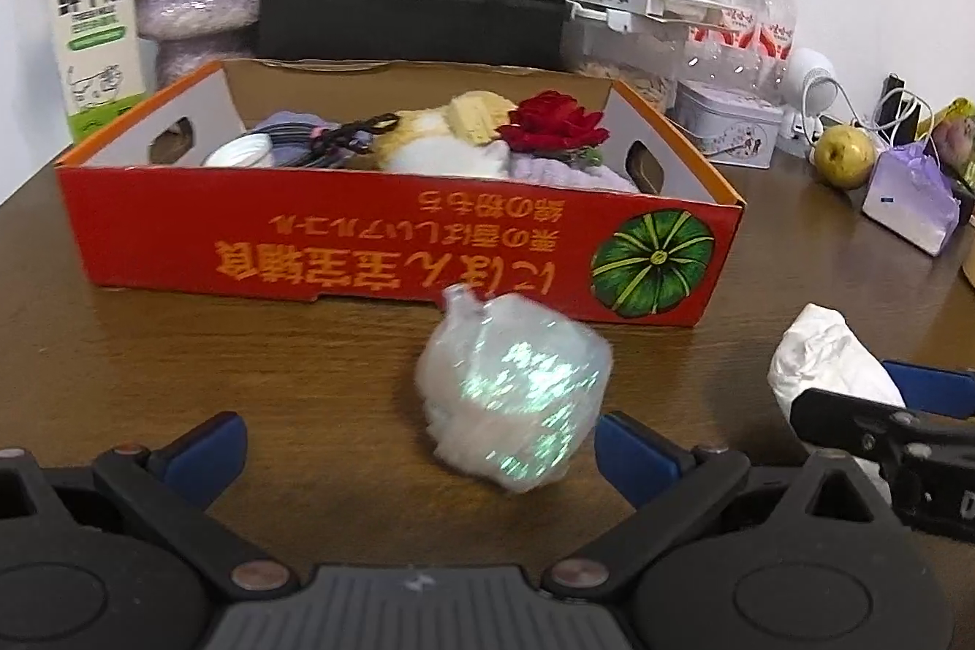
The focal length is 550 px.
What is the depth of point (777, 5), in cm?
45.4
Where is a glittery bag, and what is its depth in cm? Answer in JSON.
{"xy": [511, 380], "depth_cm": 14.4}
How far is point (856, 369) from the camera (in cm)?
15.4
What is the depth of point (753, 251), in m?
0.319
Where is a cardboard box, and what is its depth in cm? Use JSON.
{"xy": [183, 225], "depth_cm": 22.8}
